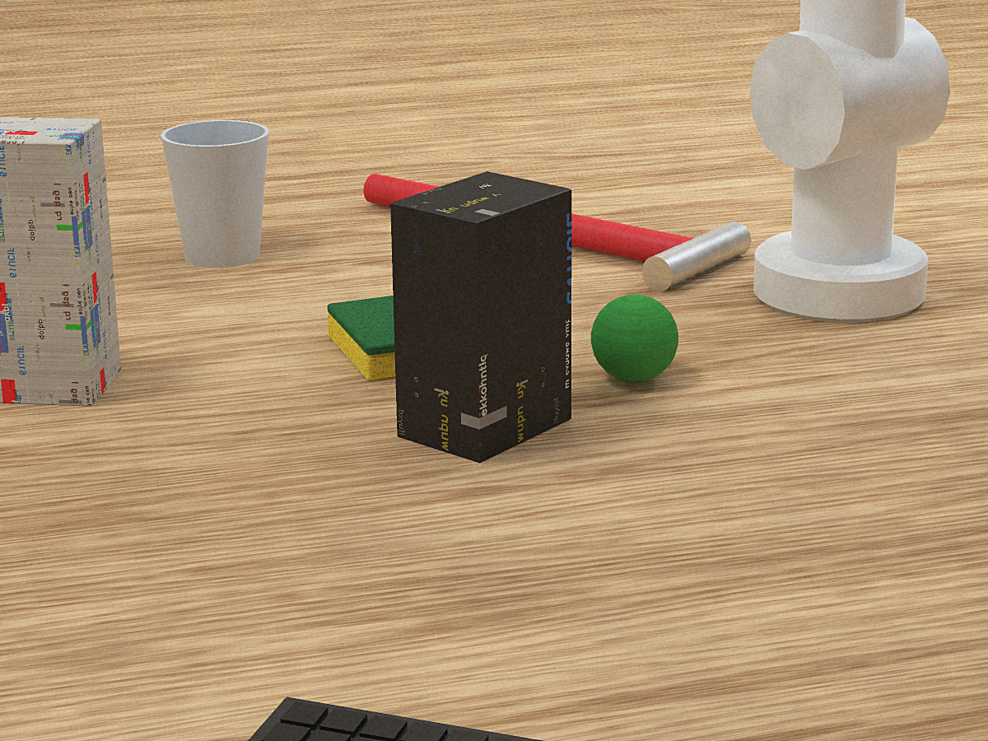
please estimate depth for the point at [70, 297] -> The camera sees the point at [70, 297] at a depth of 1.29 m.
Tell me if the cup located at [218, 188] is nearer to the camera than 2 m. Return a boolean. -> true
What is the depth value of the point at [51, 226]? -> From the viewpoint of this photo, the point at [51, 226] is 1.27 m away.
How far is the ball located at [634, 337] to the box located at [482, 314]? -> Taking depth into account, the ball located at [634, 337] and the box located at [482, 314] are 0.15 m apart.
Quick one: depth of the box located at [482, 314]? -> Seen from the camera, the box located at [482, 314] lies at a depth of 1.19 m.
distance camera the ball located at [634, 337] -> The ball located at [634, 337] sits 1.31 m from the camera.
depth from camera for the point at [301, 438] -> The camera sees the point at [301, 438] at a depth of 1.26 m.
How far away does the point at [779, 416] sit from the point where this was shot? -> The camera sees the point at [779, 416] at a depth of 1.28 m.
